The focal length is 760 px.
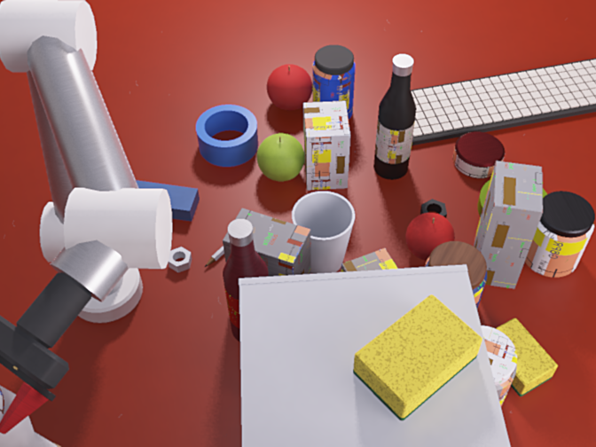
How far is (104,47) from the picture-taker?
60.02 inches

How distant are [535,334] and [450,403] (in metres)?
0.42

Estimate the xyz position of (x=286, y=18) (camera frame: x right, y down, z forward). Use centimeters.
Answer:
(-2.5, -42.6, 157.9)

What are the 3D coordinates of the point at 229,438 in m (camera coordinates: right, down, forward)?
(-0.091, 0.284, 1.008)

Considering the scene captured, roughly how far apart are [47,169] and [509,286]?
0.68m

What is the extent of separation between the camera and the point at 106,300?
110.6cm

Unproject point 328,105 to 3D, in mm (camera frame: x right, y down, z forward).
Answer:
(49, -191, 1227)

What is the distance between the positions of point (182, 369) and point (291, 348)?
0.35 m

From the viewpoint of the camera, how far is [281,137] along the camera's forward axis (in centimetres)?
125.7

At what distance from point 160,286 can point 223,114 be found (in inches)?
13.69

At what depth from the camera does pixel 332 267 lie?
1151mm

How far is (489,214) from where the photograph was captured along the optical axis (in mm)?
1056

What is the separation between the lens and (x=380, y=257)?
993mm

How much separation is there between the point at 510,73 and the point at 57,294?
101.3 cm

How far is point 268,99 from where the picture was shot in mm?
1422

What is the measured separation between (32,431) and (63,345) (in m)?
0.35

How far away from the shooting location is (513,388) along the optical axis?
1042 mm

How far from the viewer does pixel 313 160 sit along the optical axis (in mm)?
1223
